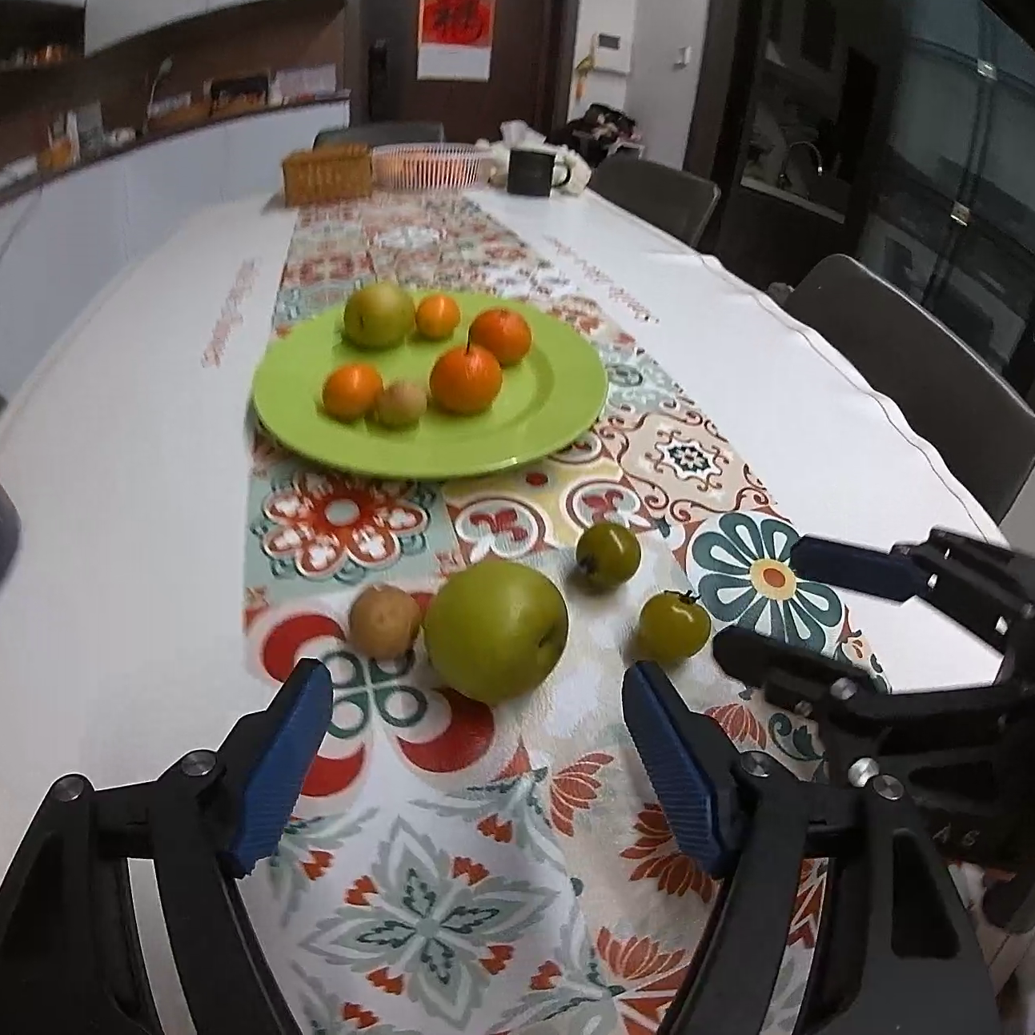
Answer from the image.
Hey, which is nearer the camera, the wicker box or the large green apple?
Answer:
Between the wicker box and the large green apple, the one closer to the camera is the large green apple.
Hey, which is nearer the camera, the small brown fruit or the pink basket?
Answer:
Between the small brown fruit and the pink basket, the one closer to the camera is the small brown fruit.
Hey, which is nearer the camera, the green plate or the black mug?
Answer:
Between the green plate and the black mug, the one closer to the camera is the green plate.
Can you estimate how wide the large green apple actually is? A rough figure will do.
Answer:
The width of the large green apple is 5 centimetres.
